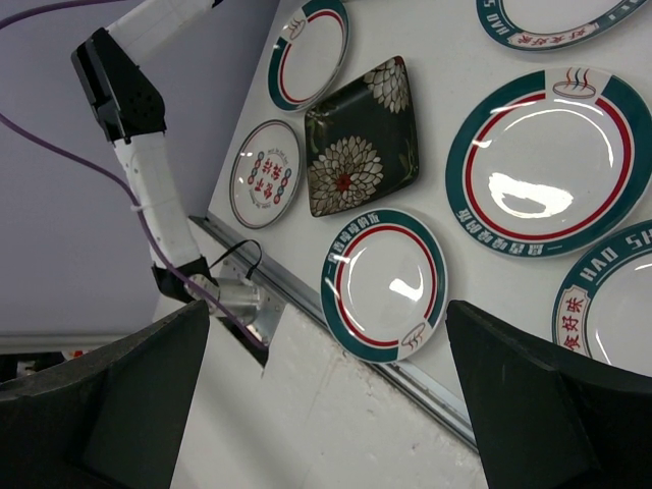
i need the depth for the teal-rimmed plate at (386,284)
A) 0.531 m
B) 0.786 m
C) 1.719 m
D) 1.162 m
A) 0.531 m
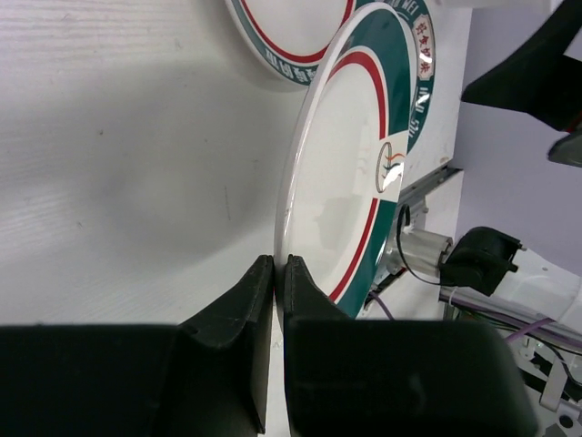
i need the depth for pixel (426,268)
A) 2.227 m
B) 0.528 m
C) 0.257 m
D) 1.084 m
B) 0.528 m
